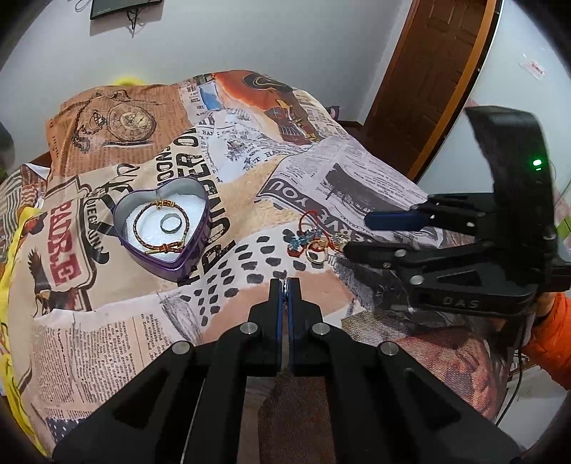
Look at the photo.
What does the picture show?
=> Black gripper devices reach over a bed with a printed cover, where some jewelry lies near a small purple container holding more jewelry.
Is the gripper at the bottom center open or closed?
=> It looks closed.
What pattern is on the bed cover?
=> Newspaper-style print with text and pictures
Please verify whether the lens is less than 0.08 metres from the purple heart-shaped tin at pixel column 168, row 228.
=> no
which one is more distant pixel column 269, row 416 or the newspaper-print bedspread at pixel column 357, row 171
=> newspaper-print bedspread at pixel column 357, row 171
